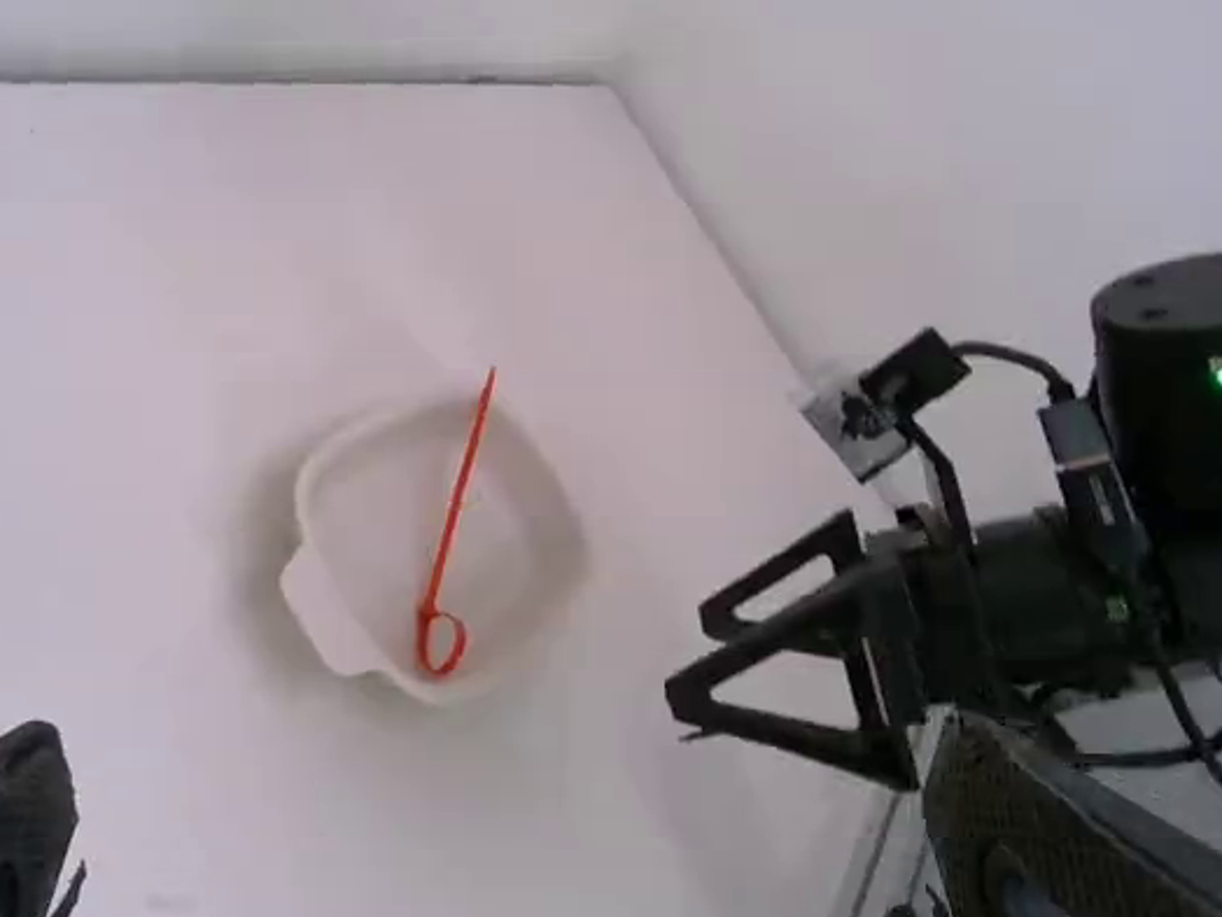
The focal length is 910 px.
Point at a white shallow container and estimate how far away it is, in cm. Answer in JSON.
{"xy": [376, 484], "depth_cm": 50.6}
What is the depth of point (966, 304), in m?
0.881
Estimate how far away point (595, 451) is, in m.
0.665
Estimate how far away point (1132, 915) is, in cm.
6.5
